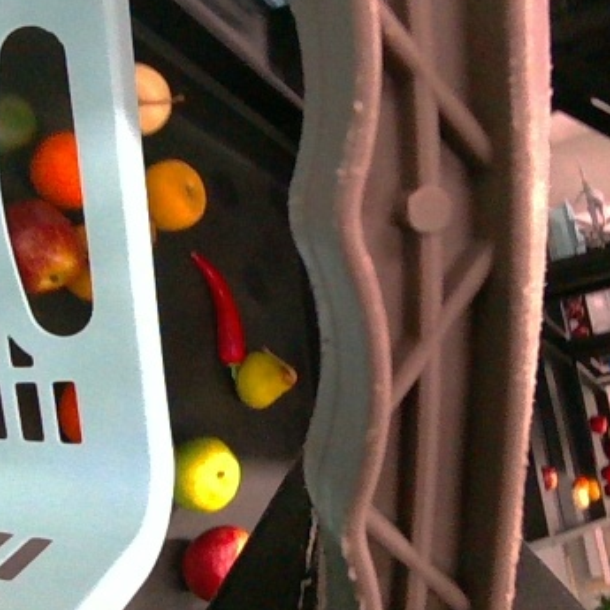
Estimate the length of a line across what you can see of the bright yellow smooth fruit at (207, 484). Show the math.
Physical size ~ 7.7 cm
Edges: (207, 437), (207, 511)
Size in pixels = 511 - 437 = 74 px
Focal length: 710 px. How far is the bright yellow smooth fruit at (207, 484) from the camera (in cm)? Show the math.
Depth = focal length * physical size / size in pixels = 710 * 7.7 / 74 = 73.9 cm
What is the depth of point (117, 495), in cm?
23.8
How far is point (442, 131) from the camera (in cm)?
6.4
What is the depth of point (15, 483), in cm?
24.4
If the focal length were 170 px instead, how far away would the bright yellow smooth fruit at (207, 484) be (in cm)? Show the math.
Depth = focal length * physical size / size in pixels = 170 * 7.7 / 74 = 17.7 cm
